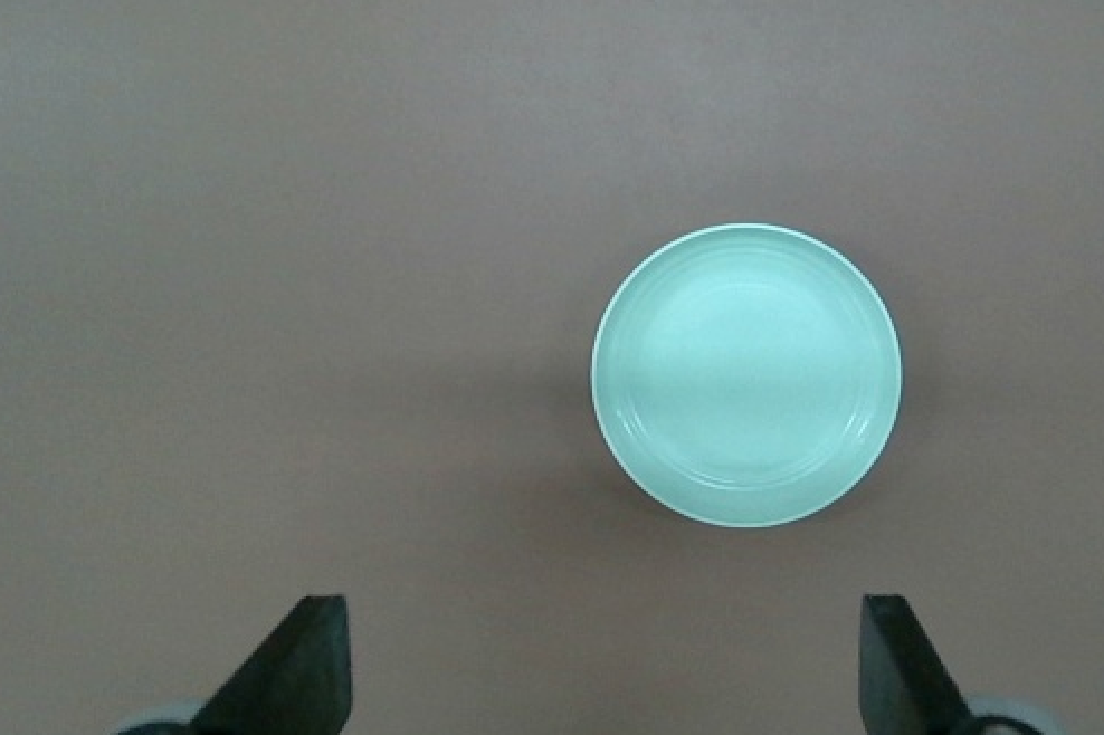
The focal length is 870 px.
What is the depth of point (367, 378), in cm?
58.6
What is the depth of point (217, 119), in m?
0.572
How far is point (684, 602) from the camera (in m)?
0.594
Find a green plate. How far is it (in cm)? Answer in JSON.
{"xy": [747, 365], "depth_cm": 57.2}
